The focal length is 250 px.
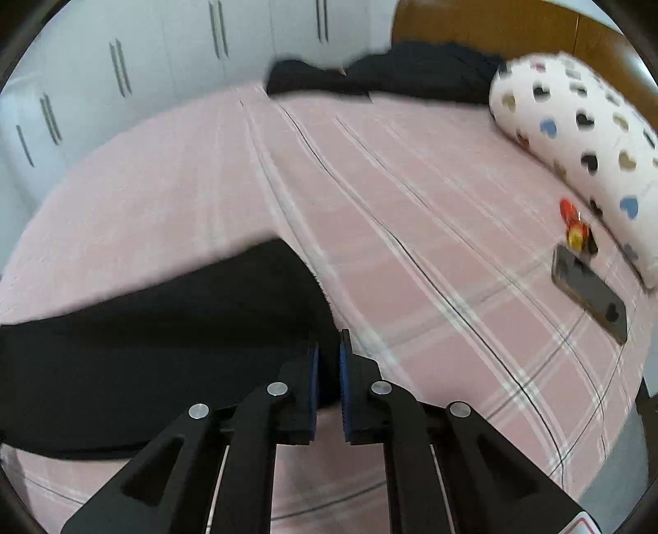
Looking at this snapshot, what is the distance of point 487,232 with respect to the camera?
9.18 inches

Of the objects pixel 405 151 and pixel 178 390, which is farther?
pixel 405 151

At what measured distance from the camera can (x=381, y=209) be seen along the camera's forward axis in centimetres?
25.3

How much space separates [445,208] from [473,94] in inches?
27.29

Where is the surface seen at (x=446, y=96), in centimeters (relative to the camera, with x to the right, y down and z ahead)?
(35.2, -55.4, 57.5)

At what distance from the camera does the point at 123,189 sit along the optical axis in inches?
12.72

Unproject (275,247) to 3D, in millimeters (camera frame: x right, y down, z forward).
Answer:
(-46, -24, 203)

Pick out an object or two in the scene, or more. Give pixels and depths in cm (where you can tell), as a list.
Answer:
- heart-print pillow [576,136]
- wooden headboard [513,24]
- phone [588,291]
- pants [185,328]: 16.0 cm
- small red toy [573,226]

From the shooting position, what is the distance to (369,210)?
251 millimetres

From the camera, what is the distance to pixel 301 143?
1.182 ft

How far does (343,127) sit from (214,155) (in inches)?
9.08

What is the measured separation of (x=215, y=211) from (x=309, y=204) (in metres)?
0.108

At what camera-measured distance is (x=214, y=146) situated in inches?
15.23

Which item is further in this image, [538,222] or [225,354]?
[538,222]

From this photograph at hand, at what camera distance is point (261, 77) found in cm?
149.9

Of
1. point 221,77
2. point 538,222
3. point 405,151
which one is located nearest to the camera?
point 538,222

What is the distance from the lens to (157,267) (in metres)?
0.214

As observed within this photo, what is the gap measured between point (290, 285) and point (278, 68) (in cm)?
75.2
